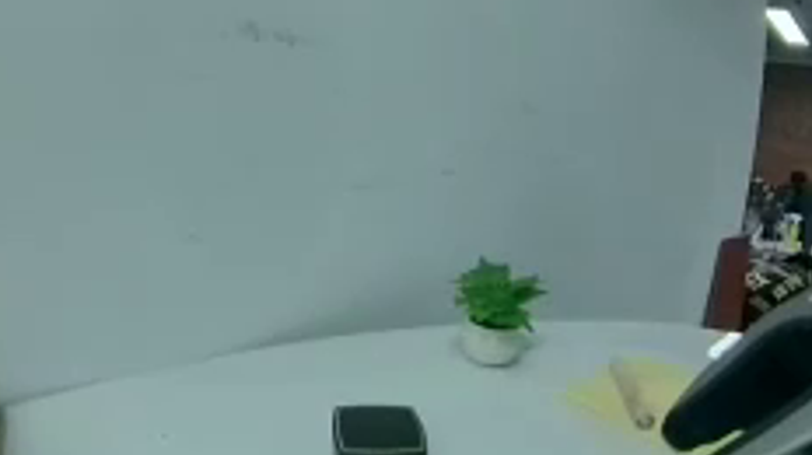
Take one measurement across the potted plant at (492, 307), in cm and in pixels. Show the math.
Physical span ≈ 9.7 cm
Opposite edges: (475, 357), (507, 268)
Span in the image = √((507 - 475)² + (357 - 268)²) = 95 px
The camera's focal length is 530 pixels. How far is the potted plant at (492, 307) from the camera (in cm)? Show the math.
Depth = focal length · physical span / span in the image = 530 · 9.7 / 95 = 54.1 cm
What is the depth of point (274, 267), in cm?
54.0
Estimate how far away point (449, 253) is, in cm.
70.2
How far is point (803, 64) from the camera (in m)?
4.114
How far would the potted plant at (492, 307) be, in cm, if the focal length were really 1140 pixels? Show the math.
Depth = focal length · physical span / span in the image = 1140 · 9.7 / 95 = 116.4 cm
